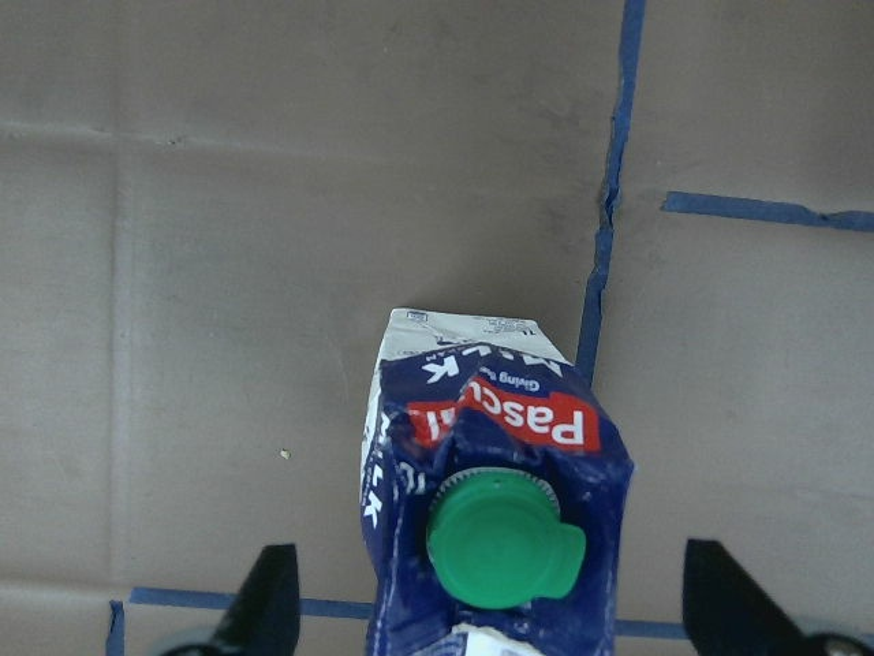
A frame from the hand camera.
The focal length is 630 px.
Prompt: The milk — depth? In centimetres, please. Reply in plain English.
Response: Roughly 14.3cm from the viewpoint.

Prompt: Before grasping the milk, what lateral and vertical alignment move is needed? In centimetres, please. Reply in plain English.
Response: Move the gripper 0.2cm left and 2.3cm up.

